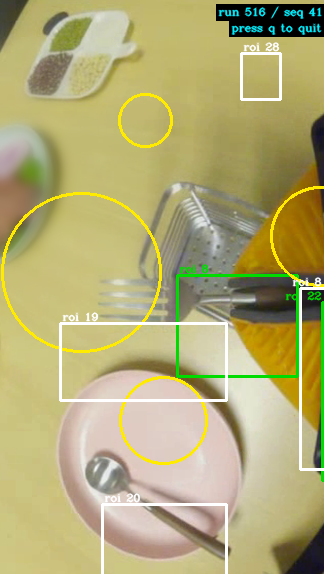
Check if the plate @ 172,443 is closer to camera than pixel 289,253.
nope

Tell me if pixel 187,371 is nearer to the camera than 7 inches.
nope

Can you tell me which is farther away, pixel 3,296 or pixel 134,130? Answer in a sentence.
Depth comparison of pixel 3,296 and pixel 134,130: the farther is pixel 3,296.

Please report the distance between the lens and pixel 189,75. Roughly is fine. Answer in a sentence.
The depth at pixel 189,75 is 13 inches.

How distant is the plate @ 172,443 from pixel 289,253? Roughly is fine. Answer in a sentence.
Going straight from pixel 289,253 to the plate @ 172,443 covers 10 inches.

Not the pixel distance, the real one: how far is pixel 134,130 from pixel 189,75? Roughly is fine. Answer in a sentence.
The distance separating pixel 134,130 and pixel 189,75 is roughly 4 inches.

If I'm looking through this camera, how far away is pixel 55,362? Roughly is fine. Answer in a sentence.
By my estimate, pixel 55,362 is 14 inches from the camera.

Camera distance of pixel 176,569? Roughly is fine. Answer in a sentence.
From where the picture was taken, pixel 176,569 is about 11 inches away.

